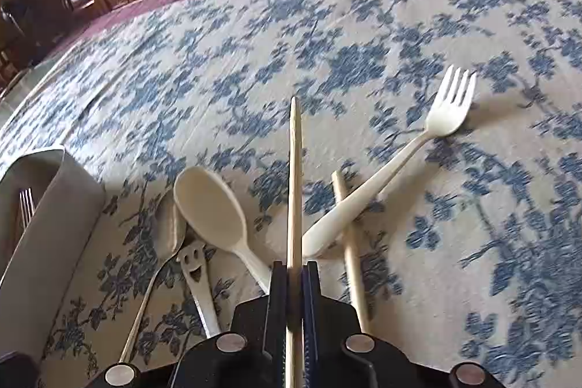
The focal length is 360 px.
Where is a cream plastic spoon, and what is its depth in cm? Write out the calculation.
Position in the image: (212, 207)
Edge pixels: (207, 244), (245, 214)
Size in pixels = sqrt((245 - 207)^2 + (244 - 214)^2) = 48 px
Physical size ≈ 2.9 cm
Depth = focal length * physical size / size in pixels = 360 * 2.9 / 48 = 21.8 cm
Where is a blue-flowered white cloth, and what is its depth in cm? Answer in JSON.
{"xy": [555, 155], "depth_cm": 16.8}
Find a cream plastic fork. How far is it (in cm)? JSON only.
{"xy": [411, 155], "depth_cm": 19.9}
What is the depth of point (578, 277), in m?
0.126
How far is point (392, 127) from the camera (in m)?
0.221
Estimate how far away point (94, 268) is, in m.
0.227
